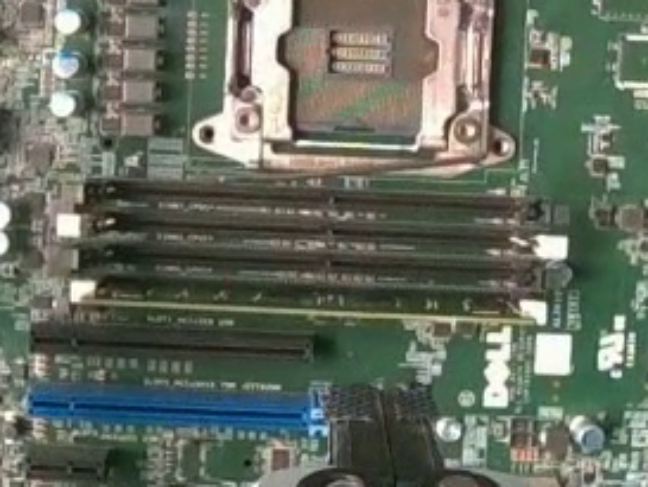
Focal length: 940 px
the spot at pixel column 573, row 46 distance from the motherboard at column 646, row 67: 25 mm
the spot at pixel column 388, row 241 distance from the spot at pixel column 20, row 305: 122 mm
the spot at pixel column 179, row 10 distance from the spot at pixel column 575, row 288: 158 mm
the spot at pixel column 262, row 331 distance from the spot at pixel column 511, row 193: 93 mm
